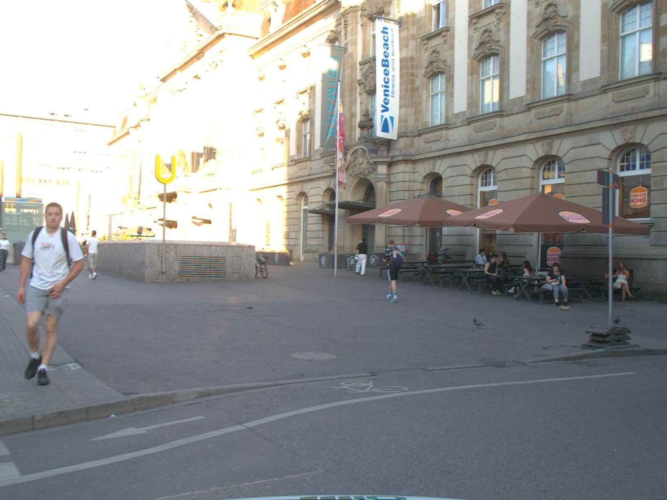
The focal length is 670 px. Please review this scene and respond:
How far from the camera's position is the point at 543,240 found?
29.2m

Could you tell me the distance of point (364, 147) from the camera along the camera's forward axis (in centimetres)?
3811

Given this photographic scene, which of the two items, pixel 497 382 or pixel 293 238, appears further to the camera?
pixel 293 238

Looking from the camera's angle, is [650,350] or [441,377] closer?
[441,377]

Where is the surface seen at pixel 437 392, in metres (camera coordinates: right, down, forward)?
(1.16, 1.51, 7.55)

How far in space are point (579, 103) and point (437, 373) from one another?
69.1ft

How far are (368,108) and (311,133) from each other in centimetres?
712

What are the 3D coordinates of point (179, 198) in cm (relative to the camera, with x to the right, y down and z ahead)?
(-1327, -429, 5779)

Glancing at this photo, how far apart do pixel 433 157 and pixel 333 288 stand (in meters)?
13.9

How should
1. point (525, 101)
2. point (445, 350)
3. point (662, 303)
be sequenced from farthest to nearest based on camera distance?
point (525, 101) > point (662, 303) > point (445, 350)

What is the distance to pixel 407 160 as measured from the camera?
118 feet

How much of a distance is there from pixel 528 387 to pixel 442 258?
2122 cm

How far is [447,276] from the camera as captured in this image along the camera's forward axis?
28712mm

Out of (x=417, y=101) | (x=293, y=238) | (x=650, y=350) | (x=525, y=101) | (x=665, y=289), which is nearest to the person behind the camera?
(x=650, y=350)

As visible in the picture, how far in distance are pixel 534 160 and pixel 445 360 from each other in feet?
68.4

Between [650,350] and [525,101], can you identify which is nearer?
[650,350]

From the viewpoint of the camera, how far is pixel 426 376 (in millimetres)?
8583

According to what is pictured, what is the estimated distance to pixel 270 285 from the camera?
23.6 m

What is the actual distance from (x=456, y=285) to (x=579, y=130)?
7733 mm

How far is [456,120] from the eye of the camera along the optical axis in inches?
1312

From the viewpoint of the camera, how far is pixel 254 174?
180ft

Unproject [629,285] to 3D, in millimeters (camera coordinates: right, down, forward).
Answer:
(9820, 1129, 22563)

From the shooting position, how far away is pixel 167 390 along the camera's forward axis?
696 cm
